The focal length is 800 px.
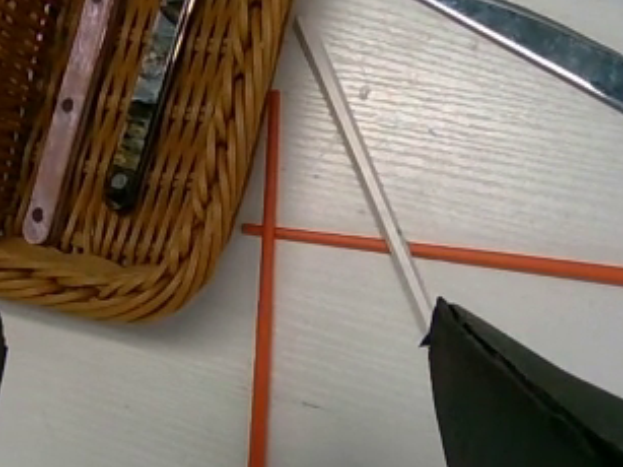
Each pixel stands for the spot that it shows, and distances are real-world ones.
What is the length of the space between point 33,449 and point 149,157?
135mm

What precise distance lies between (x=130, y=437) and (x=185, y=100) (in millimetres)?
143

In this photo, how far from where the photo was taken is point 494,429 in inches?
4.44

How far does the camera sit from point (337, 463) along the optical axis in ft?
1.055

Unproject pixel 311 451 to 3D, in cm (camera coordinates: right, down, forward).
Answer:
(0.0, 8.8, 32.3)

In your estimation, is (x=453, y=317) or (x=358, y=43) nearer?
(x=453, y=317)

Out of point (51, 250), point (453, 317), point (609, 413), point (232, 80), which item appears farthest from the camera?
point (51, 250)

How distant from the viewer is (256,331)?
325 millimetres

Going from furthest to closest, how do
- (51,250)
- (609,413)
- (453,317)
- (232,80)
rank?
(51,250) → (232,80) → (453,317) → (609,413)

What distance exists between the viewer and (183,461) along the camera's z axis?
1.073ft

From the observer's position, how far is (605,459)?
82 millimetres

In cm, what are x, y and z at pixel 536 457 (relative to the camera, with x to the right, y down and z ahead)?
(2.7, 2.7, 9.7)

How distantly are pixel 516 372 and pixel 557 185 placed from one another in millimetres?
224

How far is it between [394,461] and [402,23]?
0.578 ft

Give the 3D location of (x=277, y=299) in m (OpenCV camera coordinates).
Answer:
(-0.015, 0.027, 0.326)

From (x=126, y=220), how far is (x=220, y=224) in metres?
0.071

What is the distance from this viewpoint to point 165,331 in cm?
33.0

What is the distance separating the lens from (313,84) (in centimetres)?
32.9

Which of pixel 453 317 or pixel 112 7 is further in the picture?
pixel 112 7

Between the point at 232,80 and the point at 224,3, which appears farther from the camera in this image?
the point at 224,3

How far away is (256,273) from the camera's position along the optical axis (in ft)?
1.075

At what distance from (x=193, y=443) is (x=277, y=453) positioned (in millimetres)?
35

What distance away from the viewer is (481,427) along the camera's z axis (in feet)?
0.391
